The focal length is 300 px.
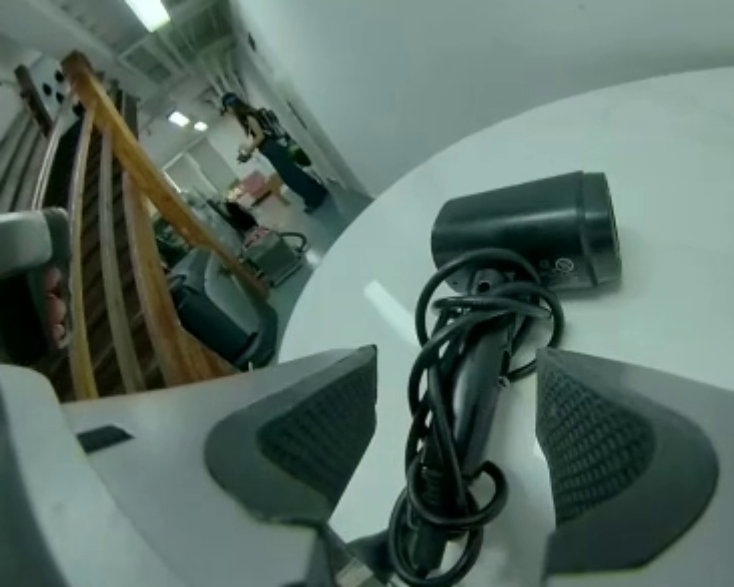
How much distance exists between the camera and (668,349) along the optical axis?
117mm

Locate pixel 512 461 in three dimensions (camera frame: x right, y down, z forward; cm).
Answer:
(7.3, 9.8, 15.3)

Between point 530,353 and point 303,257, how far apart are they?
105.19 inches

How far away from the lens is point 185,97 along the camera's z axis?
3659 millimetres

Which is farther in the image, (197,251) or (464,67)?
(197,251)

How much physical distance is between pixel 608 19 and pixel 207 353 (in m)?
1.901

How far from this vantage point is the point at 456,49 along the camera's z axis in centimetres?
53.1

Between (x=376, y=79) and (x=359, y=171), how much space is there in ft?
4.321

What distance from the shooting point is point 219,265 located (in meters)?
1.958

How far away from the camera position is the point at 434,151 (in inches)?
40.78

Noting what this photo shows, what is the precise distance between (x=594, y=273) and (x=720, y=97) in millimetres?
307

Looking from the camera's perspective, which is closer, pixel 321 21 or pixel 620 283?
pixel 620 283

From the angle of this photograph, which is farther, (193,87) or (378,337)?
(193,87)

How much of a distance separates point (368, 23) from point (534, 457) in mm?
1109

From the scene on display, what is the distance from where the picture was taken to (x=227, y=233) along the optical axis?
2.846 metres

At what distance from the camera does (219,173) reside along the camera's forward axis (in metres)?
4.258

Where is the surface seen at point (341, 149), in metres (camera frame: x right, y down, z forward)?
(-0.245, -1.121, 2.268)

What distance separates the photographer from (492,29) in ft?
1.338

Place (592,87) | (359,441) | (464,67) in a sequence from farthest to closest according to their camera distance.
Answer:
(464,67)
(592,87)
(359,441)

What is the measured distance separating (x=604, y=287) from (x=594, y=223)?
0.066 meters

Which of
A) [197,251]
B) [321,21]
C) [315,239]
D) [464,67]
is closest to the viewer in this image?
[464,67]

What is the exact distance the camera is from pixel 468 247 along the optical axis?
0.177 meters

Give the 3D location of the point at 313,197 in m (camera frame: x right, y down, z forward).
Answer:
(-0.598, -0.996, 3.204)
